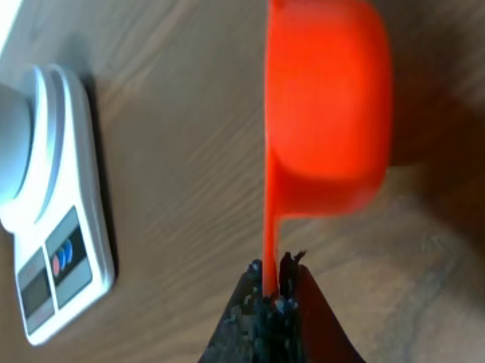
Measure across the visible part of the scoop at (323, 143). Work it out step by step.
Physical size ≈ 3.0 cm
Opposite edges: (265, 143), (389, 144)
Apparent size = √((389 − 265)² + (144 − 143)²) = 124 px
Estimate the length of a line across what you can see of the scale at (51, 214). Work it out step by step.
Physical size ≈ 20.7 cm
Opposite edges: (2, 85), (42, 343)
Apparent size = √((42 − 2)² + (343 − 85)²) = 261 px
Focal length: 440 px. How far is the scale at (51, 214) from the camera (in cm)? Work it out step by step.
Distance = focal length × physical size ÷ apparent size = 440 × 20.7 ÷ 261 = 34.9 cm
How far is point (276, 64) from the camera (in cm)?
9.7
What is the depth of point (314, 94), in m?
0.096
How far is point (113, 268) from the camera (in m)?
0.287
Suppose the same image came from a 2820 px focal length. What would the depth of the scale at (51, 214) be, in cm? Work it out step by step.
Distance = focal length × physical size ÷ apparent size = 2820 × 20.7 ÷ 261 = 223.7 cm
